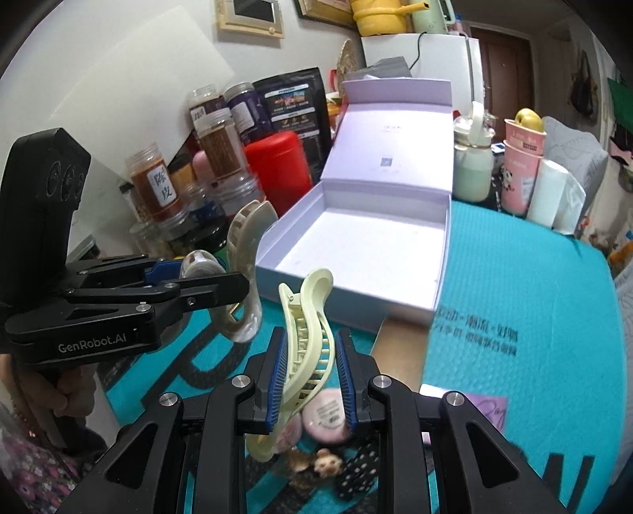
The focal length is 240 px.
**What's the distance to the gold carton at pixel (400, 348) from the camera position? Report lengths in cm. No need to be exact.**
18 cm.

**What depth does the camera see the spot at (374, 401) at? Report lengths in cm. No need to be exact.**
7 cm.

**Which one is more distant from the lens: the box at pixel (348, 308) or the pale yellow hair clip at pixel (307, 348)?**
The box.

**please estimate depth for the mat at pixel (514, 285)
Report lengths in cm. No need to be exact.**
23 cm.

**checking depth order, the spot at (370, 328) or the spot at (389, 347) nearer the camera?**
The spot at (389, 347).

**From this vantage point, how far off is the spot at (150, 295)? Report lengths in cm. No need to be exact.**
9 cm.

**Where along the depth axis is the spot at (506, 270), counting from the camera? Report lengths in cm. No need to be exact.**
25 cm.

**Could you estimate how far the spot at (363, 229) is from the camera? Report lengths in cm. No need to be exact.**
37 cm.

